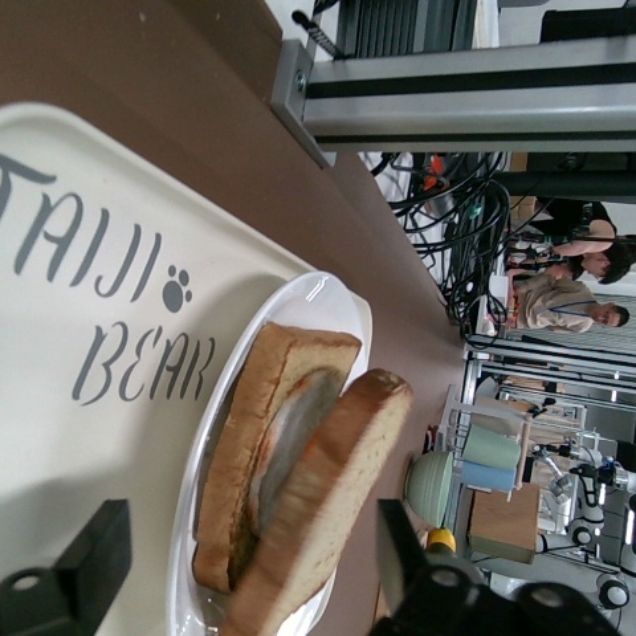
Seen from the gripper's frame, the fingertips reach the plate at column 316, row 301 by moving 26 millimetres right, 64 millimetres up and 120 millimetres forward.
